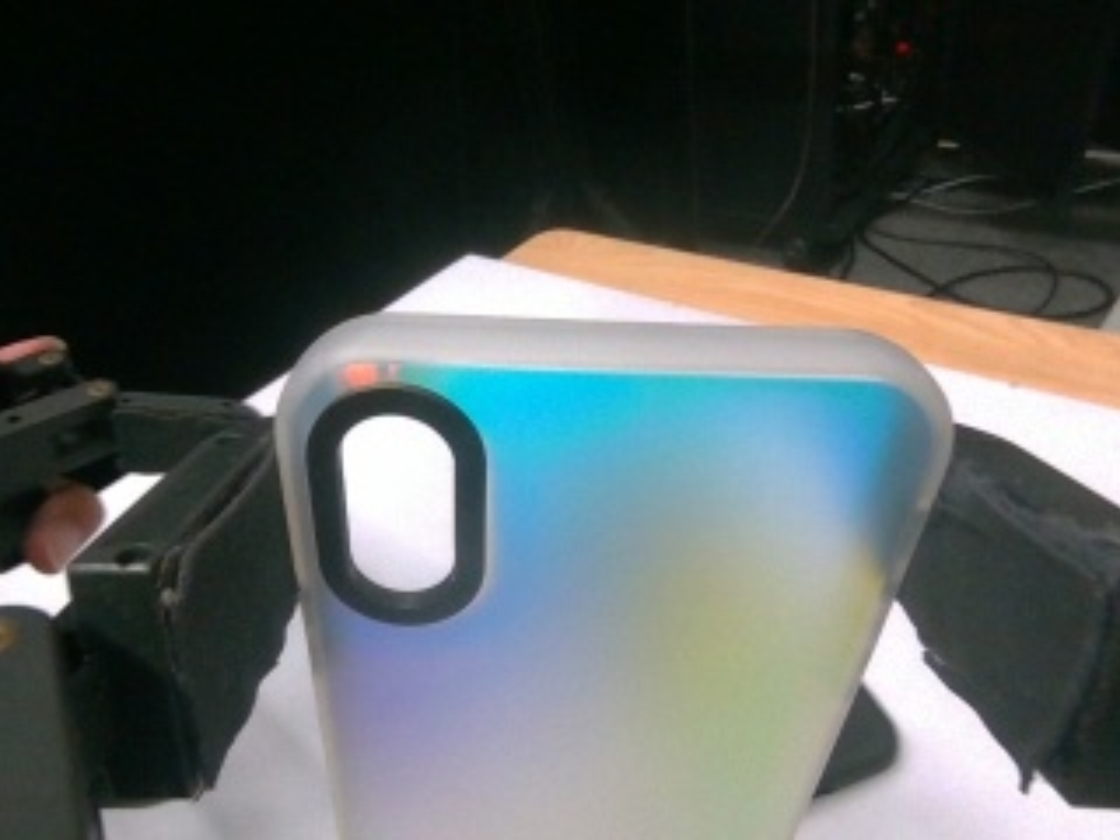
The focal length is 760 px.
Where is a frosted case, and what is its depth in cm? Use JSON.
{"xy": [617, 593], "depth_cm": 8.2}
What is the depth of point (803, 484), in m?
0.08
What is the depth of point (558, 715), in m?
0.09
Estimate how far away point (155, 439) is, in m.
0.21
